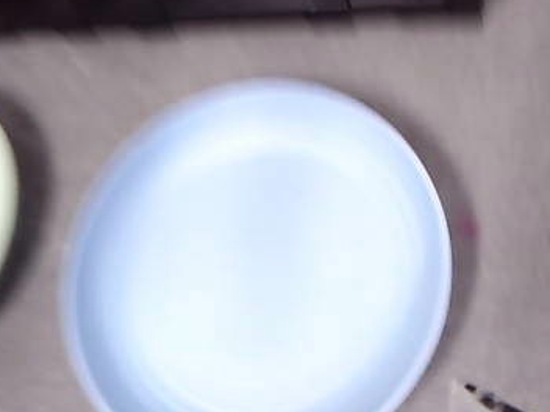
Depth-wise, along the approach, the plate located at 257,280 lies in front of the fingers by 22.6 cm.
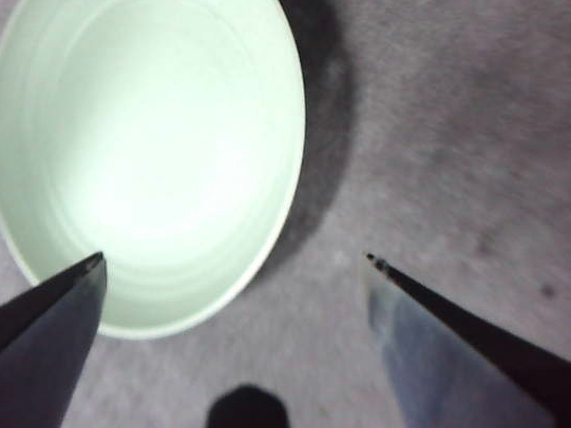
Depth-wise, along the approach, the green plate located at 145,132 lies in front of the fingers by 13.0 cm.
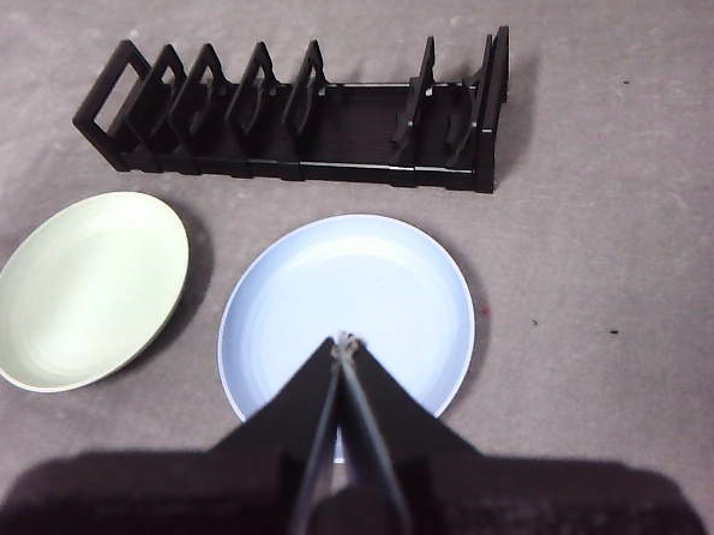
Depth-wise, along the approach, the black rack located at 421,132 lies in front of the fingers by 39.8 cm.
